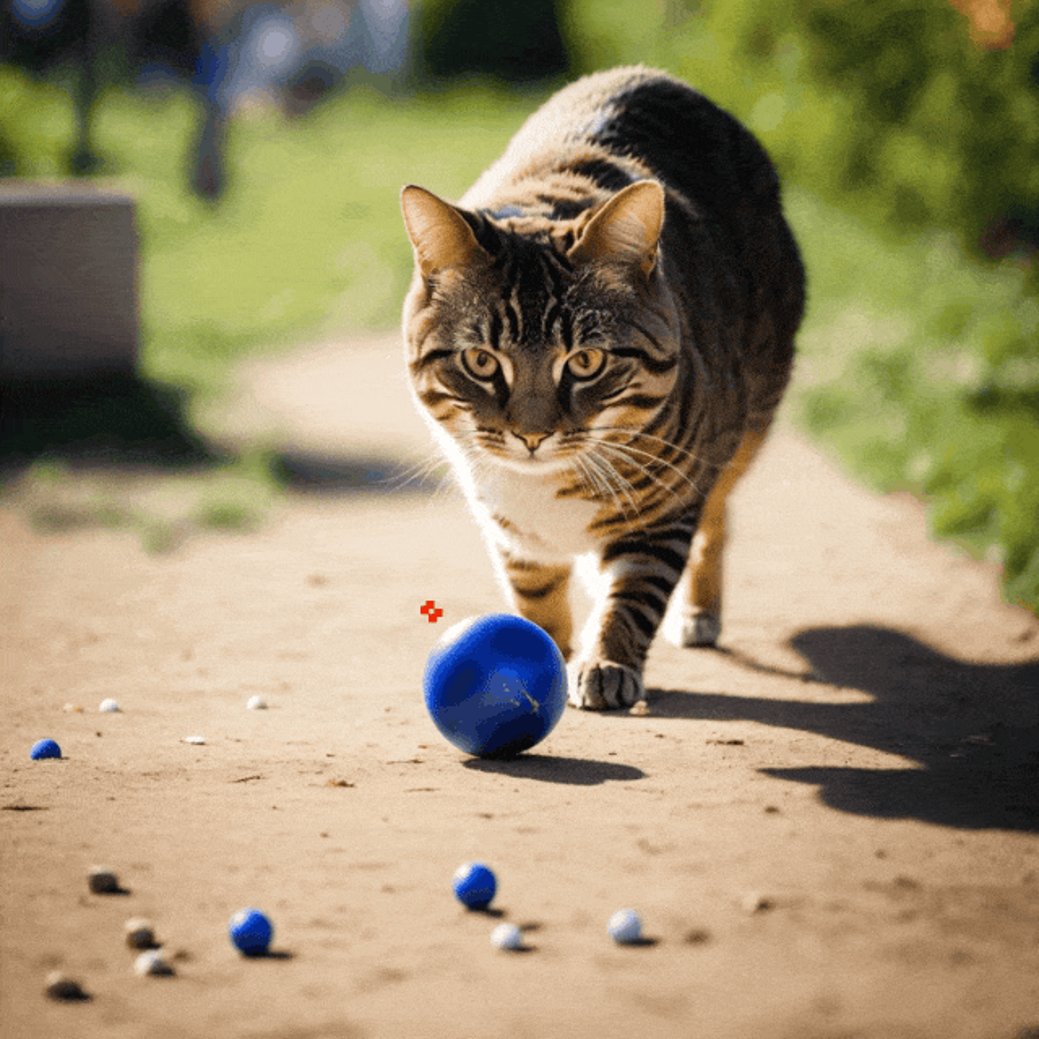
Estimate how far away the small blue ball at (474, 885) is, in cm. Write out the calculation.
Edges: (474, 862), (474, 909)
Real span: about 9.2 cm
Span in pixels = 909 - 862 = 47 px
Focal length: about 1360 px
Depth = focal length * real span / span in pixels = 1360 * 9.2 / 47 = 266.2 cm
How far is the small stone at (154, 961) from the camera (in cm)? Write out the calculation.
Edges: (133, 967), (174, 967)
Real span: about 7.1 cm
Span in pixels = 174 - 133 = 41 px
Depth = focal length * real span / span in pixels = 1360 * 7.1 / 41 = 235.5 cm
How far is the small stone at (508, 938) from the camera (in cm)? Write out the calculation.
Edges: (489, 938), (522, 937)
Real span: about 6.0 cm
Span in pixels = sqrt((522 - 489)^2 + (938 - 937)^2) = 33 px
Depth = focal length * real span / span in pixels = 1360 * 6.0 / 33 = 247.3 cm
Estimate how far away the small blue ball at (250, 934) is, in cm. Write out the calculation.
Edges: (250, 907), (250, 955)
Real span: about 8.7 cm
Span in pixels = 955 - 907 = 48 px
Depth = focal length * real span / span in pixels = 1360 * 8.7 / 48 = 246.5 cm
